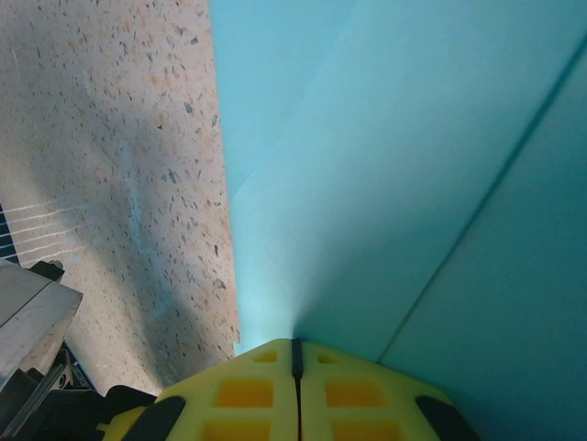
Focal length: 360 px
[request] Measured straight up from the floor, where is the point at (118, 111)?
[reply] approximately 0 centimetres
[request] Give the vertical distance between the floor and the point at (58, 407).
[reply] approximately 5 centimetres
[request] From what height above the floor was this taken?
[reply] approximately 6 centimetres
